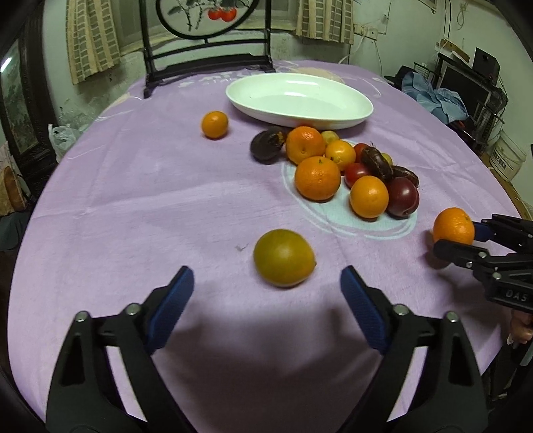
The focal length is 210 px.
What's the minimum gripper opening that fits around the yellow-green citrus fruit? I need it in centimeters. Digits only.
4
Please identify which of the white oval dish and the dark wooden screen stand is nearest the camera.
white oval dish
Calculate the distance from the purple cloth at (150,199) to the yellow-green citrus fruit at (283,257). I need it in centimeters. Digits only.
15
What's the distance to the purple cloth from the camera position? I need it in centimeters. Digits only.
18
